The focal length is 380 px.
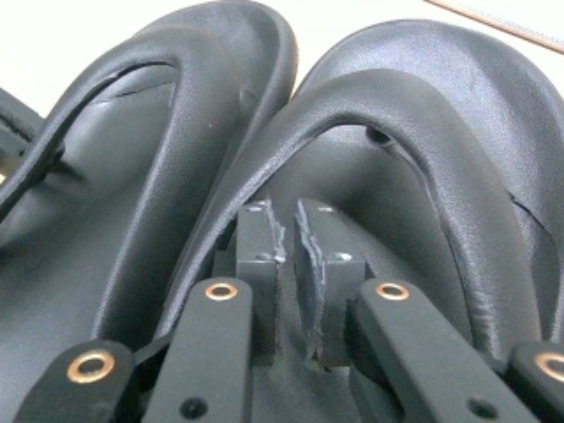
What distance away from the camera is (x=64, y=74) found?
23.0cm

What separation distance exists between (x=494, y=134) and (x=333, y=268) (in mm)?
111

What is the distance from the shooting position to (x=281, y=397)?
0.110m

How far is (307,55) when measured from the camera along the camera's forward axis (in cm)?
20.1

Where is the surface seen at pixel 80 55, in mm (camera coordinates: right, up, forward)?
(-129, 100, 235)

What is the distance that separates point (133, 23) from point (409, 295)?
0.811 feet

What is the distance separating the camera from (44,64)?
0.239 metres

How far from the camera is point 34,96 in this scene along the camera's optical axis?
22.6 centimetres

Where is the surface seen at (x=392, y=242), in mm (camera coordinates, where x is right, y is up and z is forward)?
(38, -11, 135)

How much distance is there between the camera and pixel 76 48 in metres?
0.240

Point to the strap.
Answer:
(409, 113)

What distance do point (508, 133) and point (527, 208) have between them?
0.030m

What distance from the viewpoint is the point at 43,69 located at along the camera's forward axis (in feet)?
0.776

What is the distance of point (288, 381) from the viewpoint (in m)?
0.112
